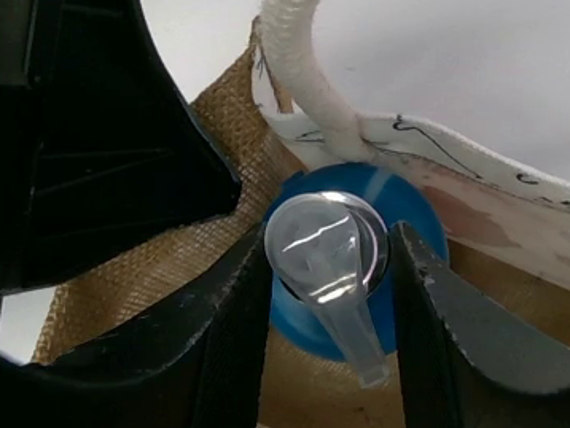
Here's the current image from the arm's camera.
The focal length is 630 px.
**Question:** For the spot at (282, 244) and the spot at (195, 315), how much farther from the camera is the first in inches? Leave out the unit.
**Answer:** 1.7

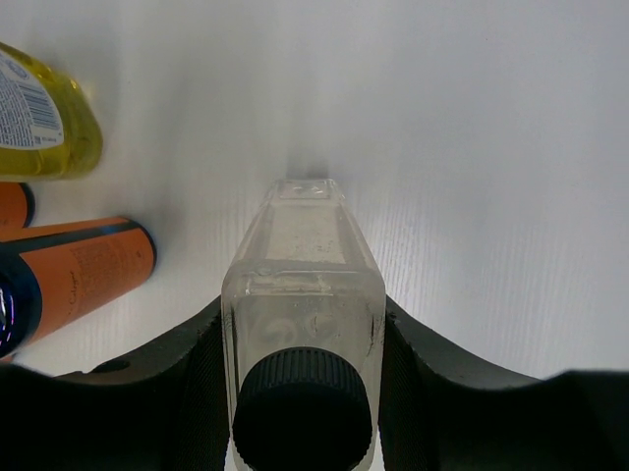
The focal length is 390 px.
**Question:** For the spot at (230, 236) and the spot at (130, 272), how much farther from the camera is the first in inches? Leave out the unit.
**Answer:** 1.7

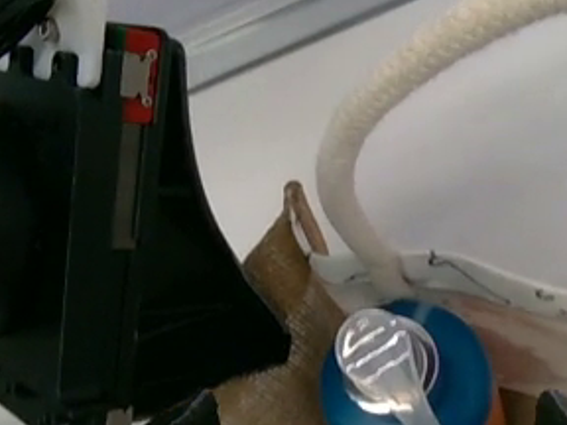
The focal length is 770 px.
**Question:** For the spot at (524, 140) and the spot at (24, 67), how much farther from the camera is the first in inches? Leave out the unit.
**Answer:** 8.8

